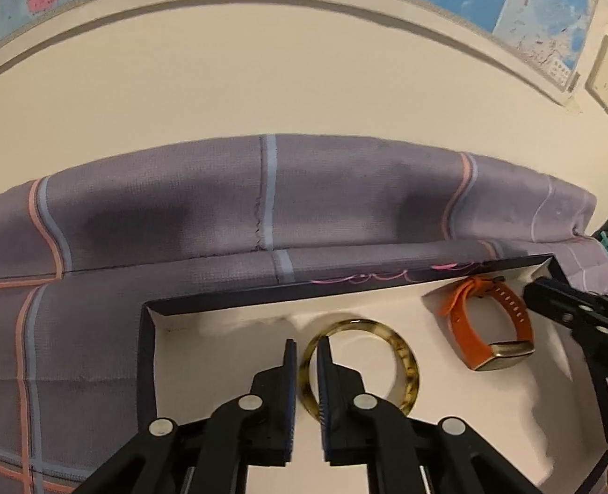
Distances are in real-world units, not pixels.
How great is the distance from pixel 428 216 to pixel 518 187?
126 mm

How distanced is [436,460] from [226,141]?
190 millimetres

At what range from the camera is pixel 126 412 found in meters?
0.102

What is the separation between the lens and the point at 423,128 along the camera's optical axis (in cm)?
20.0

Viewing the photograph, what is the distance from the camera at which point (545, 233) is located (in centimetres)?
30.0

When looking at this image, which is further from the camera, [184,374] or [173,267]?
[173,267]

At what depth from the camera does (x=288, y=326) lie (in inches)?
5.55

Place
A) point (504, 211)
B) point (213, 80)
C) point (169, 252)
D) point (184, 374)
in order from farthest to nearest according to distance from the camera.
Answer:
point (504, 211) > point (169, 252) > point (213, 80) > point (184, 374)

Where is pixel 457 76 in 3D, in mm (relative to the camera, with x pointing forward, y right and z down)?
(166, 114, -132)

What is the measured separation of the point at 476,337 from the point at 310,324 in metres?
0.095

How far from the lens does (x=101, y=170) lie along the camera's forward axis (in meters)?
0.150

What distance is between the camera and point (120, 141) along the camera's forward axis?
15.1 centimetres

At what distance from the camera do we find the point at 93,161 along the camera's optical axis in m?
0.150

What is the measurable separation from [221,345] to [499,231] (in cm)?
30.2

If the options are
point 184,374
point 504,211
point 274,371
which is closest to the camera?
point 274,371

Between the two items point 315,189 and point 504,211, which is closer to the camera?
point 315,189

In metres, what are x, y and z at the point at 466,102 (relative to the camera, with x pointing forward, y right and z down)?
(0.184, 0.131, -0.121)

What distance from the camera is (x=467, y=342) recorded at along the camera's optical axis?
0.458 ft

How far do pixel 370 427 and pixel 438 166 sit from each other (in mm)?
205

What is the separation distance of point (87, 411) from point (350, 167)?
21.9 cm

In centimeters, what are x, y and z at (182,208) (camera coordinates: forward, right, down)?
(17.6, -8.0, -2.7)

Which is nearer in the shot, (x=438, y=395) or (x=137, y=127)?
(x=438, y=395)

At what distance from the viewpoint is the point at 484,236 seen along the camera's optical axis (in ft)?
0.871
